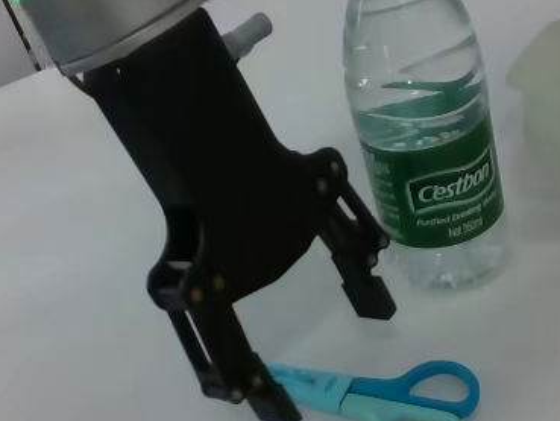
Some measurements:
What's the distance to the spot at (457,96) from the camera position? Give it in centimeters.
roughly 37.9 centimetres
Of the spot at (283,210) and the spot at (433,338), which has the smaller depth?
the spot at (283,210)
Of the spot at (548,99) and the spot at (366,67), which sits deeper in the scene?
the spot at (548,99)
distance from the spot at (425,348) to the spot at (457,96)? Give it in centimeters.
roughly 11.2 centimetres
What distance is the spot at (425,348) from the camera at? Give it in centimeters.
roughly 40.6 centimetres
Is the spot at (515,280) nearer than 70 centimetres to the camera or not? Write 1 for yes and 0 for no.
1
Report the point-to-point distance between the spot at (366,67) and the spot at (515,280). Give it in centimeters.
roughly 12.7 centimetres
